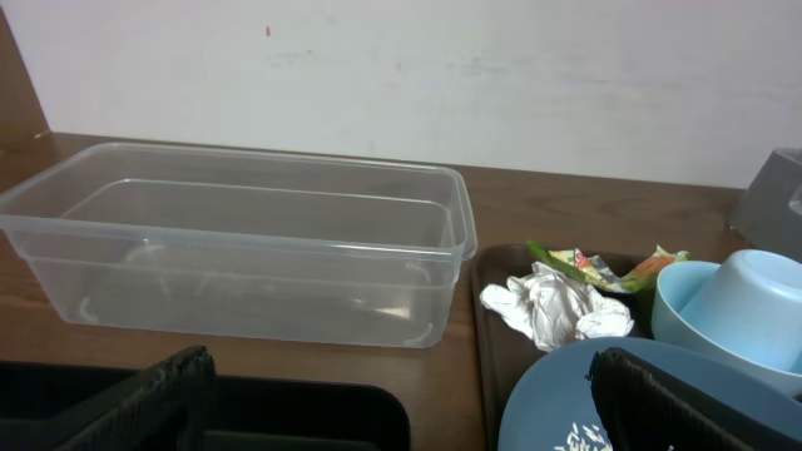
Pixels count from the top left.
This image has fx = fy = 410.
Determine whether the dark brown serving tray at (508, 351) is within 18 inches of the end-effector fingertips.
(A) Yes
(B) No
A
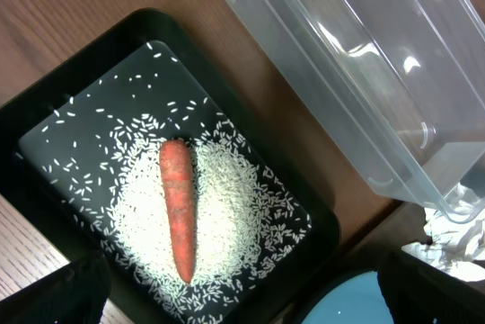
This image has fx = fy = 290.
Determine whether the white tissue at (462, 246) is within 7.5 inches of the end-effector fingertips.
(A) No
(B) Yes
A
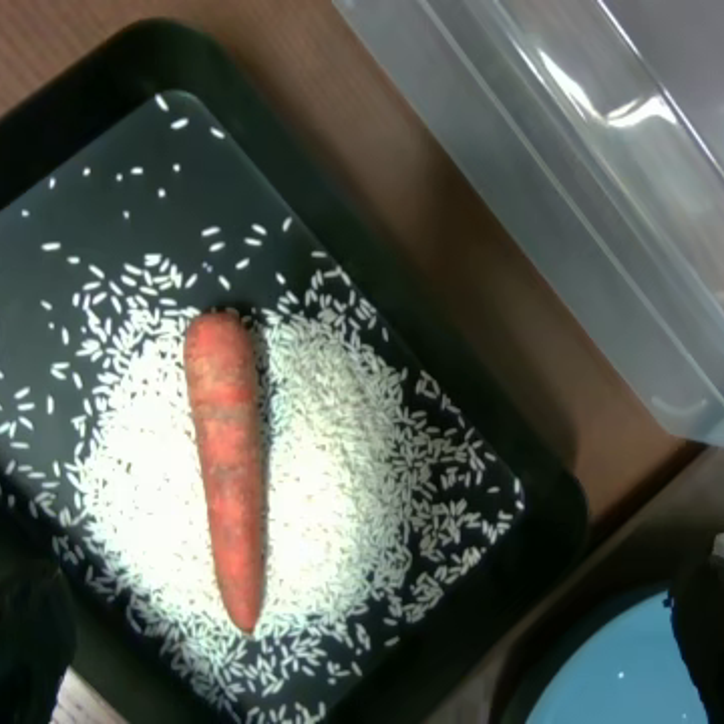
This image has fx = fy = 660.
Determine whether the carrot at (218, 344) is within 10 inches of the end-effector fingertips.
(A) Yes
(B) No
A
